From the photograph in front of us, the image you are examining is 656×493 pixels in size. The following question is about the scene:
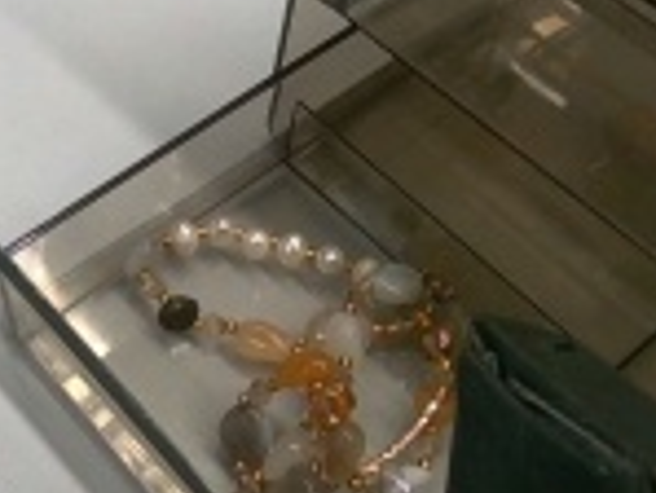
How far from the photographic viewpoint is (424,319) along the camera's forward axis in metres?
0.17

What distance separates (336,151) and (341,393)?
0.06 m

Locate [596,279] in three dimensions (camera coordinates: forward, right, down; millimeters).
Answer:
(191, 48, 7)

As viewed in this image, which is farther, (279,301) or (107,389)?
(279,301)

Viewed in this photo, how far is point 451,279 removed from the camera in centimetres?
18.1

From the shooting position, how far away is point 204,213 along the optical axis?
0.19 metres

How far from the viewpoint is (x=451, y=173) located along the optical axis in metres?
0.20

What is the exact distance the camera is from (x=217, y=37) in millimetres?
222

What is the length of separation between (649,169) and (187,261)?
0.259ft

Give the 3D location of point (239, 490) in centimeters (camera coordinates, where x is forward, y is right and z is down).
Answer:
(15.3, -1.4, 4.0)

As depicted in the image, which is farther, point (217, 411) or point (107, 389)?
point (217, 411)

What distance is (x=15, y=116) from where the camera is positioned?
0.20 meters

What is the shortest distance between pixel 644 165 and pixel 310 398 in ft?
0.19

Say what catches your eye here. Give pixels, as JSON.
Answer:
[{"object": "bead bracelet", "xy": [310, 363]}]

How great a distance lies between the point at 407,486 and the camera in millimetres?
155

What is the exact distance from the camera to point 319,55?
0.584 ft

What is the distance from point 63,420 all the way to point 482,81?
0.09 m

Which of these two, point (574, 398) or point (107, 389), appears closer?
point (574, 398)
